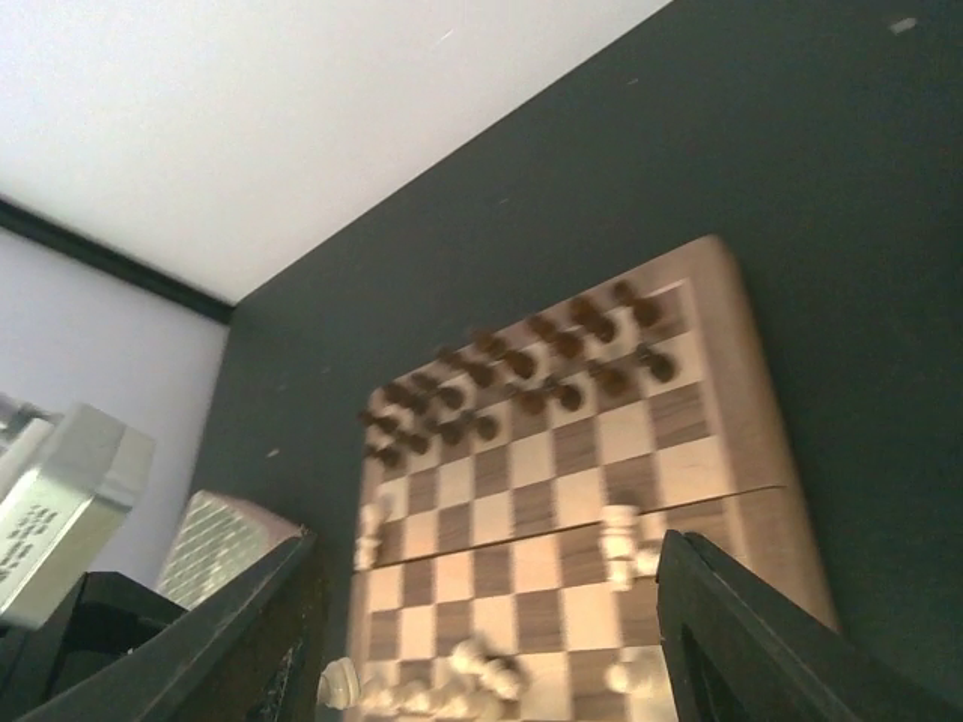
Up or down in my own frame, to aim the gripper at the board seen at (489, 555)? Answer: down
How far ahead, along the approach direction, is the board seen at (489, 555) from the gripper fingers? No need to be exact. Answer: around 0.19 meters
